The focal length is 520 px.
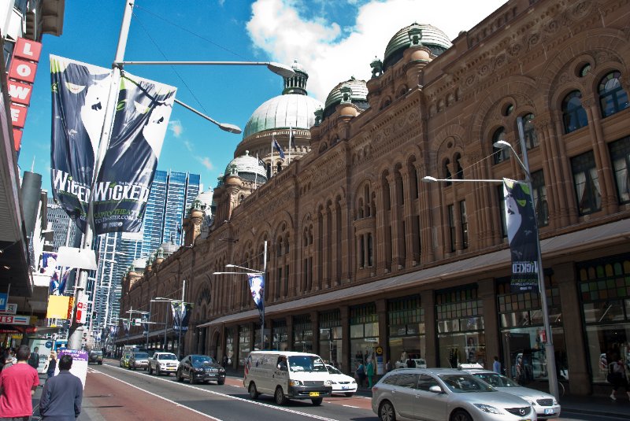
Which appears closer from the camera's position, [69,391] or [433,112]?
[69,391]

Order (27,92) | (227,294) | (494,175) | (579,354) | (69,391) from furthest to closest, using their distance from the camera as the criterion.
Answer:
(227,294), (494,175), (579,354), (27,92), (69,391)

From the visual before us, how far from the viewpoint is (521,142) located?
782 inches

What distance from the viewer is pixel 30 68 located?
17141mm

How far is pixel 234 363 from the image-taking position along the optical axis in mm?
53906

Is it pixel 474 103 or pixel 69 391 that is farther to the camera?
pixel 474 103

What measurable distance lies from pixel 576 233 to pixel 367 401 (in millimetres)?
10945

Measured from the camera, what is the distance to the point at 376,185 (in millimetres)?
34875

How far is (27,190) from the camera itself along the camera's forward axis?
55.2 feet

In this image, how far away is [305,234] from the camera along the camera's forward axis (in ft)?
146

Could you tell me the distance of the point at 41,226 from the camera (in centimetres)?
4253

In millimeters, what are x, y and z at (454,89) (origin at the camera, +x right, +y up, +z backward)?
(7901, 6855, -29281)

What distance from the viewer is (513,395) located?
39.5 ft

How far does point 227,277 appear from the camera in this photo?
62438mm

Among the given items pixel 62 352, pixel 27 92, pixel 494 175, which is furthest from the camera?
pixel 494 175

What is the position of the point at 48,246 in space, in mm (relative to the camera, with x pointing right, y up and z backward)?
(-29009, -3942, -56375)

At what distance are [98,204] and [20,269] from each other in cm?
1119

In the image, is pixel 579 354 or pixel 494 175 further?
pixel 494 175

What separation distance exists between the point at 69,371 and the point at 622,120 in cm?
2086

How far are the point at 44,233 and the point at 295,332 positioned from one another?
25927 mm

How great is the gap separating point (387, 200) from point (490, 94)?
10.1 meters

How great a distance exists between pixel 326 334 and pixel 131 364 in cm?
2574

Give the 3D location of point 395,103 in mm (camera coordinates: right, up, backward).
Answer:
(5215, 6919, -33469)
